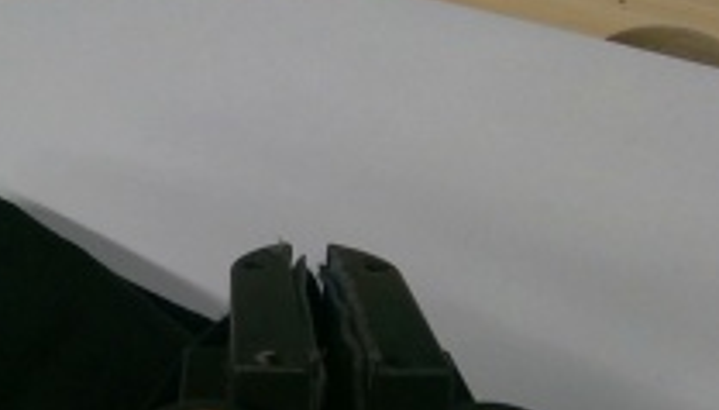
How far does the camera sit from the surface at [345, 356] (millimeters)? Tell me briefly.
It's 85 mm away.
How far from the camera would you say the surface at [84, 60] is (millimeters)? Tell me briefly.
Estimated at 248 mm.
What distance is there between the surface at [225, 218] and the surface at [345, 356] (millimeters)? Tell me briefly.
Around 127 mm.
